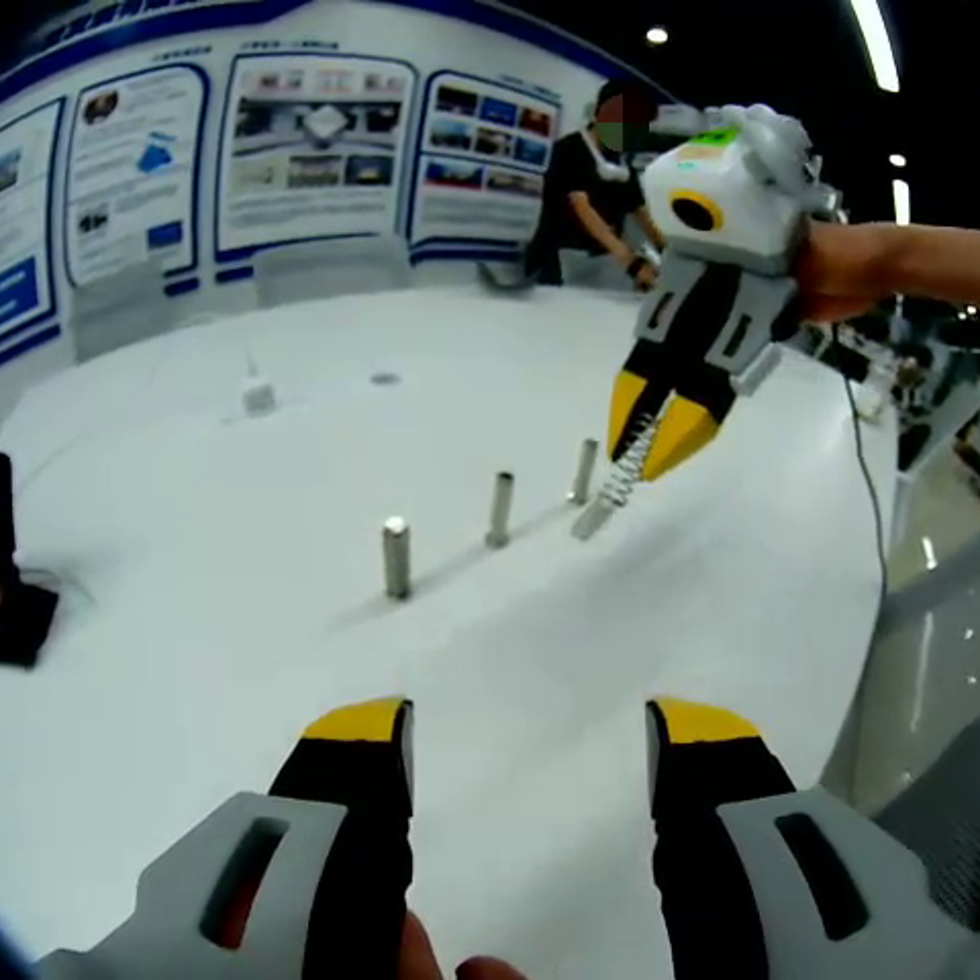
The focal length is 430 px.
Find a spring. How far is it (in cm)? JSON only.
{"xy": [625, 470], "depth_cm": 21.9}
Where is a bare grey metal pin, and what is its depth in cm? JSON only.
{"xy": [589, 450], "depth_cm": 33.8}
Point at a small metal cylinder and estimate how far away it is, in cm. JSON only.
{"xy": [395, 529], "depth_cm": 22.7}
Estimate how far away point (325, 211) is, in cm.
156.3
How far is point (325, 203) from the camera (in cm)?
153.4
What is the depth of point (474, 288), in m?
1.138
